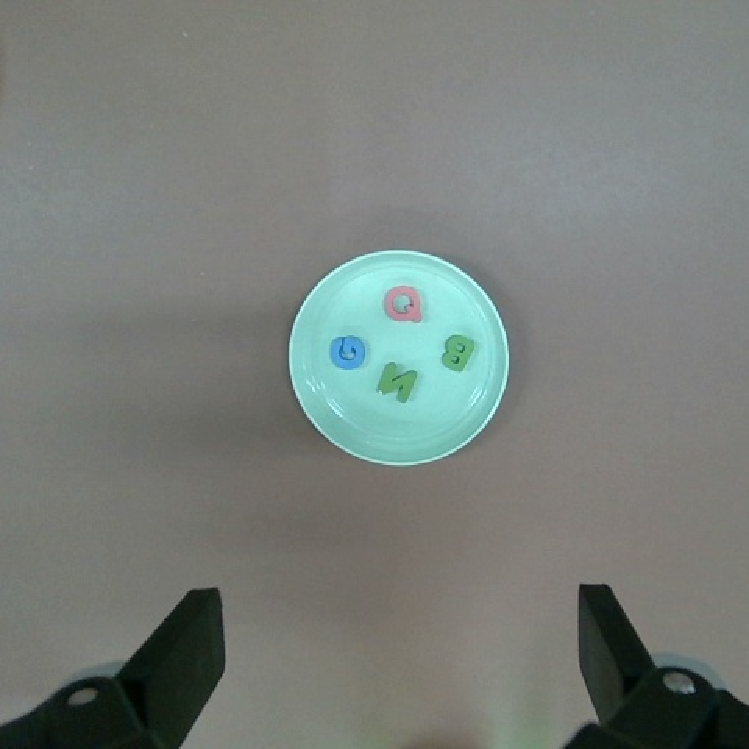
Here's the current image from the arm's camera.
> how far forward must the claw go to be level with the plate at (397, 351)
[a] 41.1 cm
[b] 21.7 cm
a
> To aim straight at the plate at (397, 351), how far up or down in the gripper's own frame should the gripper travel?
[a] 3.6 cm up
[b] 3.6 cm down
a
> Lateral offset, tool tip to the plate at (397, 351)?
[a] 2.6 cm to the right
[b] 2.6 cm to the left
b
